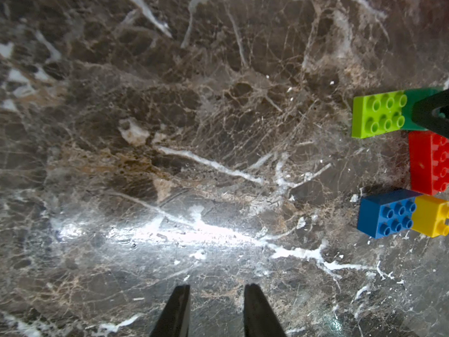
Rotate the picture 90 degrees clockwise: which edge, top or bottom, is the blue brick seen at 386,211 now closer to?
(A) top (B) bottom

B

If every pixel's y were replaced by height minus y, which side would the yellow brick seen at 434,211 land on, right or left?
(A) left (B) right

B

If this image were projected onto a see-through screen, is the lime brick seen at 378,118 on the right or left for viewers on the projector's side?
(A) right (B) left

A

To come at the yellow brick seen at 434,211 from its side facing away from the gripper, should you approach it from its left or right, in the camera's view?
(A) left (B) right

B

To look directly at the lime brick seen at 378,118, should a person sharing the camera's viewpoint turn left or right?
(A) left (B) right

B

